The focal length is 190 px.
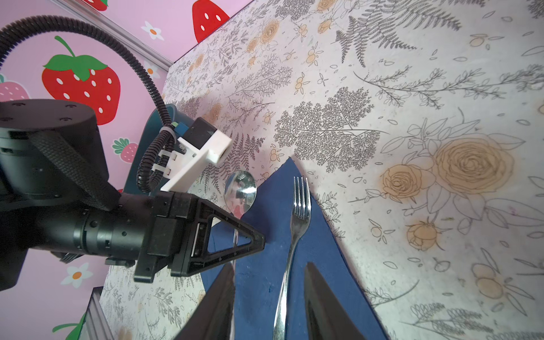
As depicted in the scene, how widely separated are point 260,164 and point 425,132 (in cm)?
17.8

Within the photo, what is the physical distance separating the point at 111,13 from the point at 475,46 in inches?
32.12

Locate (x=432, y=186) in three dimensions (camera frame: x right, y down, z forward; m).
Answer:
(0.123, 0.015, 0.142)

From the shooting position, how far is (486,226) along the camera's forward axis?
0.397 ft

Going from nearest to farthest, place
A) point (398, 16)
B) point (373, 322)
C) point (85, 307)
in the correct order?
point (373, 322)
point (398, 16)
point (85, 307)

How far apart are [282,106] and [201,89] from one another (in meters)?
0.280

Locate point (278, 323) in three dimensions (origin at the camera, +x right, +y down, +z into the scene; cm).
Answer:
(0.9, 14.3, 18.5)

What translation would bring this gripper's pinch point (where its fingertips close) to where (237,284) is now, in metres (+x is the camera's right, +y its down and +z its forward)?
(-0.037, 0.085, 0.137)

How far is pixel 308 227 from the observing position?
19.3 centimetres

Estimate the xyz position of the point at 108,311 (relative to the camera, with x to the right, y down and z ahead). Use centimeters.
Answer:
(-39.4, 33.6, 46.8)

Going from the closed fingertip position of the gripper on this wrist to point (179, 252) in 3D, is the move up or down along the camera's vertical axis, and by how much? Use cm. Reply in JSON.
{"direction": "down", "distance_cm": 2.2}

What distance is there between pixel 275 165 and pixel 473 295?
0.189 meters

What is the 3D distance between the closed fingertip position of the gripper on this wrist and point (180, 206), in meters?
0.099

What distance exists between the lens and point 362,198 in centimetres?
17.1

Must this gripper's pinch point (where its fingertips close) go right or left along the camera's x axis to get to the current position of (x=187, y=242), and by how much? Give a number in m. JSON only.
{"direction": "left", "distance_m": 0.072}

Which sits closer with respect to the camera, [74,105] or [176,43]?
[74,105]

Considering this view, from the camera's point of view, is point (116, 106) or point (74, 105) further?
point (116, 106)

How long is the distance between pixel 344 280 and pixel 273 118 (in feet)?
0.645

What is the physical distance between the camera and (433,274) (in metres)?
0.131

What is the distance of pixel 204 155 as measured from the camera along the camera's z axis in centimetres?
20.4

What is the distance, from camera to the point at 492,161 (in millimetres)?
127

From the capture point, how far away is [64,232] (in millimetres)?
156

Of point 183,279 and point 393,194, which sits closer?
point 393,194

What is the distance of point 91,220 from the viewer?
16.1 centimetres

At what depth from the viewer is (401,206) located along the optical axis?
152 mm

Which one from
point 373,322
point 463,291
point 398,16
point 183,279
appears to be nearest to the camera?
point 463,291

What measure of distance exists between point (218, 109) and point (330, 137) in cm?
24.9
